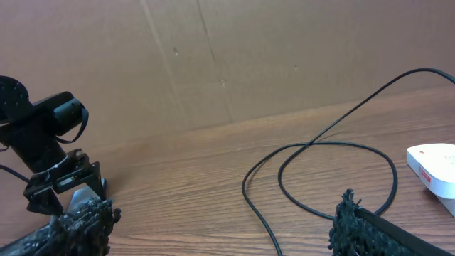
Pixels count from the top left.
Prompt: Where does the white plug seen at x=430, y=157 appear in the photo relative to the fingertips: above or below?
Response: The white plug seen at x=430, y=157 appears above the fingertips in the photo.

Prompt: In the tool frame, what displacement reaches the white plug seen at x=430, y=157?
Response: You'd move 26.3 centimeters to the right, 8.7 centimeters down and 18.2 centimeters forward.

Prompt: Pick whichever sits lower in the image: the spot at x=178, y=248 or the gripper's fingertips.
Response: The spot at x=178, y=248 is lower in the image.

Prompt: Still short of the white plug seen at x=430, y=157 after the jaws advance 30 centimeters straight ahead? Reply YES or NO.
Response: NO.

